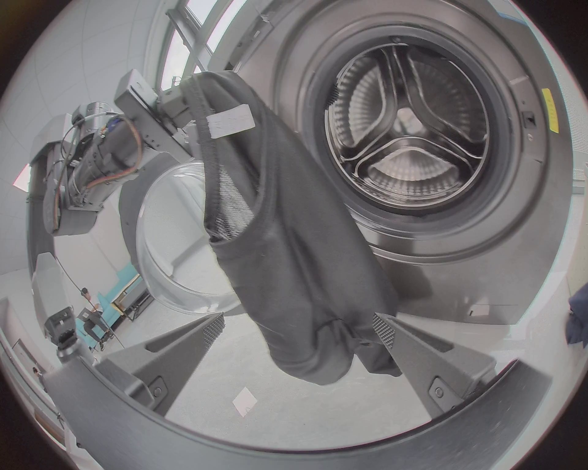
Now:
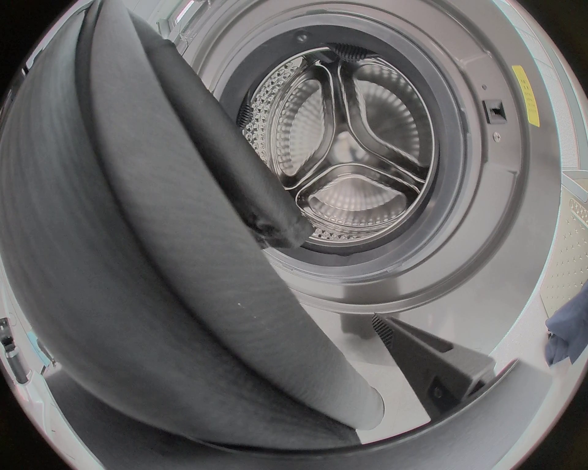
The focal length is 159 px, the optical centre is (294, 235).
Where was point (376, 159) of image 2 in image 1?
[433, 134]
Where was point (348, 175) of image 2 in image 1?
[408, 147]
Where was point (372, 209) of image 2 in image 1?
[426, 180]
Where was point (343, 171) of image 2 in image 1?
[403, 144]
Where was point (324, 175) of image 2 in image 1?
[386, 148]
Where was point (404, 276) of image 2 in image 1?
[466, 231]
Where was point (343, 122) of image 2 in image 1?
[401, 99]
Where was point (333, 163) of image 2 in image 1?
[394, 136]
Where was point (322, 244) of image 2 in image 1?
[397, 208]
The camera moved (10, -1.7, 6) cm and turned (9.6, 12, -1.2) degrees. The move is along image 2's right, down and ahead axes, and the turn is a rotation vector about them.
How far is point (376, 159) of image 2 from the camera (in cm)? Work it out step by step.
Same point in image 1: (433, 134)
Lens distortion: too large to triangulate
Estimated depth ~ 34.7 cm
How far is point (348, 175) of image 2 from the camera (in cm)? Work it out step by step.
Same point in image 1: (408, 147)
Lens distortion: too large to triangulate
Estimated depth ~ 40.3 cm
